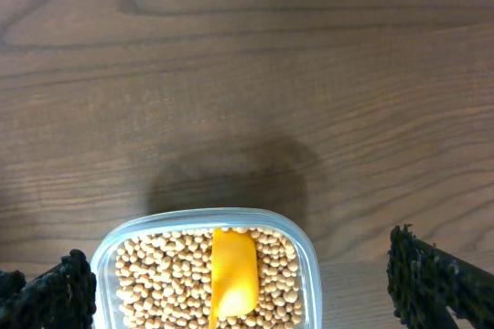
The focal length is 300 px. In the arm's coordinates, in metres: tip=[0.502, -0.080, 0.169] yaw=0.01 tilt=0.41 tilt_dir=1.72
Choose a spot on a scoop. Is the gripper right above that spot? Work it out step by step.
Scoop: at (235, 275)
Going straight down, the gripper lands at: (240, 209)
Error right in the picture ≈ -0.003 m
Error up in the picture ≈ -0.045 m
Picture right, in the arm's axes = (cos(yaw), sin(yaw)) = (cos(0.01), sin(0.01)) = (1.000, 0.010)
Picture up, in the arm's axes = (-sin(yaw), cos(yaw)) = (-0.010, 1.000)
Move = error right × picture right + error up × picture up = -0.003 × (1.000, 0.010) + (-0.045) × (-0.010, 1.000) = (-0.003, -0.045) m
Target = tip + move = (0.502, -0.080) + (-0.003, -0.045) = (0.499, -0.125) m
Distance to move = √((-0.003)² + (-0.045)²) = 0.045 m
Lined up (within 0.02 m)? 0.045 ≥ 0.02, so no
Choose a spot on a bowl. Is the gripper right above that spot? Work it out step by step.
Bowl: at (219, 217)
Going straight down, the gripper lands at: (240, 209)
Error right in the picture ≈ -0.015 m
Error up in the picture ≈ -0.006 m
Picture right, in the arm's axes = (cos(yaw), sin(yaw)) = (cos(0.01), sin(0.01)) = (1.000, 0.010)
Picture up, in the arm's axes = (-sin(yaw), cos(yaw)) = (-0.010, 1.000)
Move = error right × picture right + error up × picture up = -0.015 × (1.000, 0.010) + (-0.006) × (-0.010, 1.000) = (-0.015, -0.006) m
Target = tip + move = (0.502, -0.080) + (-0.015, -0.006) = (0.487, -0.086) m
Distance to move = √((-0.015)² + (-0.006)²) = 0.016 m
Lined up (within 0.02 m)? 0.016 < 0.02, so yes
